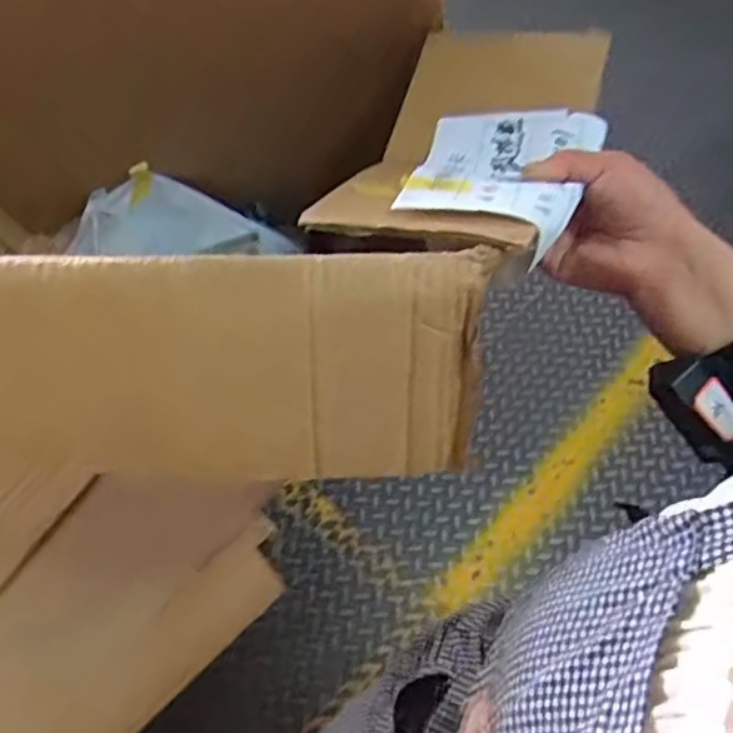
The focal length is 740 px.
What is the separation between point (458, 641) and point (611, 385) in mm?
1336

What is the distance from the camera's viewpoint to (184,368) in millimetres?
391

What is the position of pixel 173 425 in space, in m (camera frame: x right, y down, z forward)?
(-0.105, 0.032, 0.406)

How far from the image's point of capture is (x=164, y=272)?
14.60 inches

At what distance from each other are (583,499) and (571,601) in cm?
131.2

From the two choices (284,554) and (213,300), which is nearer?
(213,300)

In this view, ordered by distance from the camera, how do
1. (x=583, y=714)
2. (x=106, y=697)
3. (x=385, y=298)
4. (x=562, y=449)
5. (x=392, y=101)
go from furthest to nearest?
(x=562, y=449)
(x=106, y=697)
(x=392, y=101)
(x=385, y=298)
(x=583, y=714)

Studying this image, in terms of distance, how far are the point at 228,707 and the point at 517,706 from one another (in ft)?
3.649

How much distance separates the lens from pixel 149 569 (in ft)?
3.575

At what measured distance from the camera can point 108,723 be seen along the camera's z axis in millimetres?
1042

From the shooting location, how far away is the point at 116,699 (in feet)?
3.454

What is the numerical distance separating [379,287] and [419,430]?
3.50 inches

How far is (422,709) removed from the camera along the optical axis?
47.9 centimetres

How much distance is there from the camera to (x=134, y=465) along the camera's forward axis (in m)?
0.417

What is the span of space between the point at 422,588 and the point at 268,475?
1.067 meters

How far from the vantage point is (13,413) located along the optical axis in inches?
15.96

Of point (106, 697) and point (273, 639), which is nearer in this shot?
point (106, 697)

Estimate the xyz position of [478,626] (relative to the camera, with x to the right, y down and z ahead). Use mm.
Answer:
(75, 173, 497)

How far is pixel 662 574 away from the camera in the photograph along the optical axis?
282mm

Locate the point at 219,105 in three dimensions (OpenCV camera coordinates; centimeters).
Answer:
(-13.5, -24.0, 68.4)

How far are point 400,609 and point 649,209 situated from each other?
1.083 m

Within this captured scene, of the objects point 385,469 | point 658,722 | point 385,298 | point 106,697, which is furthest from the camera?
point 106,697

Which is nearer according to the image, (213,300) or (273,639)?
(213,300)
